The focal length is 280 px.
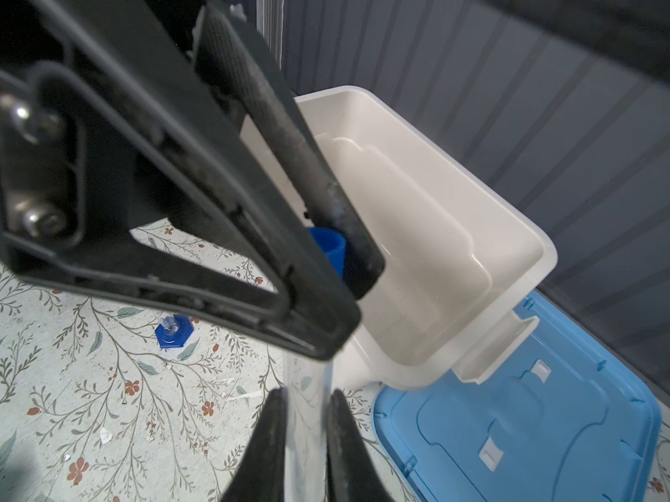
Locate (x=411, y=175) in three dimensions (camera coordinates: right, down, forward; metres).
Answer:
(0.101, -0.097, 0.392)

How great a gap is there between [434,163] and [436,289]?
16.4 centimetres

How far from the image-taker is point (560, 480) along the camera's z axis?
1.121ft

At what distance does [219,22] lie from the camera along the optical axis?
2.80 inches

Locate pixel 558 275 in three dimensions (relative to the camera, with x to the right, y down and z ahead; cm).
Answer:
(35.8, 3.6, 49.6)

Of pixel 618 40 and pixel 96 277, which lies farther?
pixel 618 40

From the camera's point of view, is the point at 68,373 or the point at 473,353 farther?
the point at 68,373

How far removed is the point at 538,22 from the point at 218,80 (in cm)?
46.4

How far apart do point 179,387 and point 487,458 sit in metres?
0.353

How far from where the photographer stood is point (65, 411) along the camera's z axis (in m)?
0.270

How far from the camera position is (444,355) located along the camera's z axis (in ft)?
0.686

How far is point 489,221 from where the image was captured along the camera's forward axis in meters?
0.336

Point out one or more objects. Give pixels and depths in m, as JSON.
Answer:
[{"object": "white bin", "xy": [421, 226], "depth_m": 0.407}, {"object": "test tube", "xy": [307, 438], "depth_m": 0.084}, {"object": "table", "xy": [50, 347], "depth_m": 0.297}]

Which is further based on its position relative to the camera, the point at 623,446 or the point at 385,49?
the point at 385,49

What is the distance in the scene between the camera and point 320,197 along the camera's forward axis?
7.7 centimetres

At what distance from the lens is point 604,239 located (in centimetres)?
43.0

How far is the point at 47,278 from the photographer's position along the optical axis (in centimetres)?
5.9

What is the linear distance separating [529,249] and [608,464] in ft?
0.871
